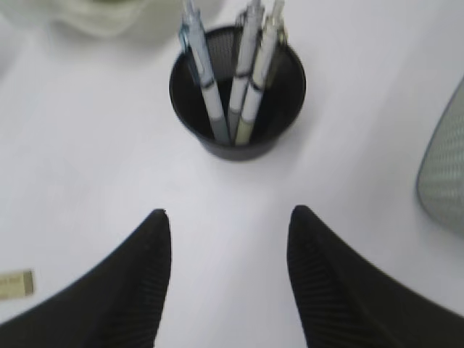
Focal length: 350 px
the yellow eraser less than 10 cm from the end effector fingertips
Write 1 for yes and 0 for no.
0
